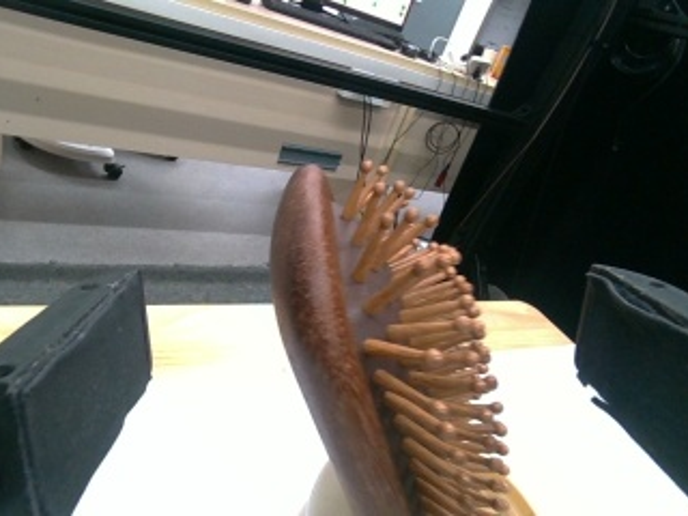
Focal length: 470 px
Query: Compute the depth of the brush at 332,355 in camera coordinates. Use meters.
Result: Somewhere near 0.077 m.
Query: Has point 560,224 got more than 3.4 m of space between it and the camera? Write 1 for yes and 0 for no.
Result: 0
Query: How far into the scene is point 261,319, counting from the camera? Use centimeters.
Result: 39.5 cm, roughly.
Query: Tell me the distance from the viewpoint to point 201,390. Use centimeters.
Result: The depth is 29.8 cm.
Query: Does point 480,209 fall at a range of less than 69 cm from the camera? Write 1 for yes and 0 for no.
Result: 0
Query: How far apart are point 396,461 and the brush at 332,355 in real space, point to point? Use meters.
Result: I get 0.028 m.
